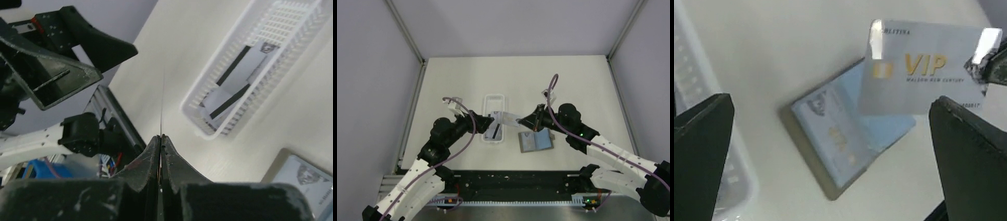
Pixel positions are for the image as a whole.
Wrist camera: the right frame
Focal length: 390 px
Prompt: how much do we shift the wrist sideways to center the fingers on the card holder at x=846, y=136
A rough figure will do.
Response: Maybe 2 cm right.

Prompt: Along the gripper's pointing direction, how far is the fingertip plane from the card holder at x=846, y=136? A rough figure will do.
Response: Roughly 12 cm.

